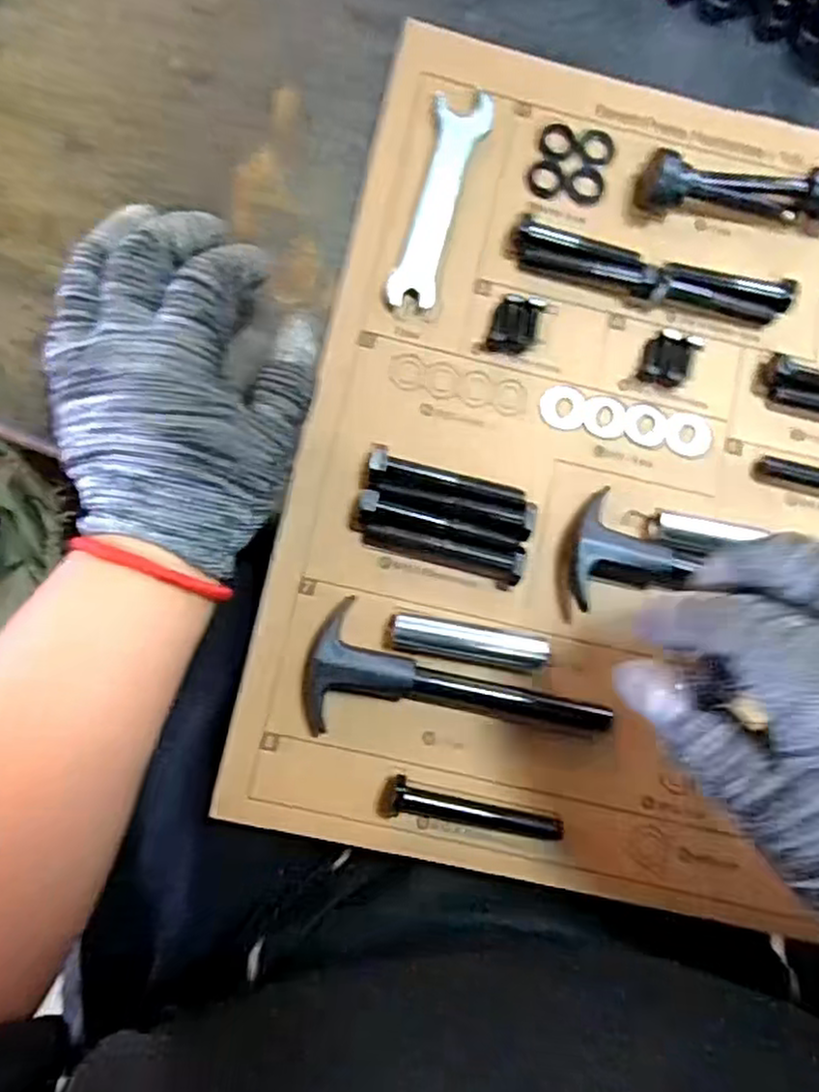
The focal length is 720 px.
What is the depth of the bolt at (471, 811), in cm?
30.8
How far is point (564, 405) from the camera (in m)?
0.33
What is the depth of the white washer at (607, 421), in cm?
33.7
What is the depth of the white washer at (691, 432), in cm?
33.7
